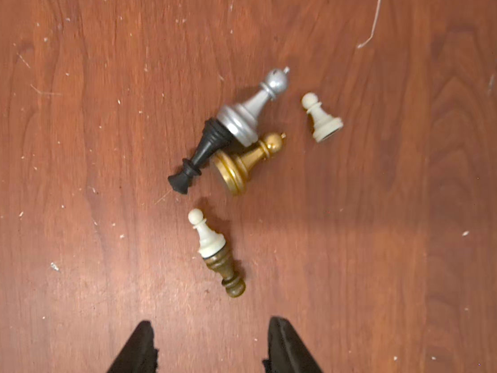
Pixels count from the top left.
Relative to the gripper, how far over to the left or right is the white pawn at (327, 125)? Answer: 5.5 centimetres right
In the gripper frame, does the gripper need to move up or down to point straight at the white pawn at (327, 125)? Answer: up
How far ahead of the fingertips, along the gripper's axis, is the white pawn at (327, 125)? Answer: 8.4 centimetres
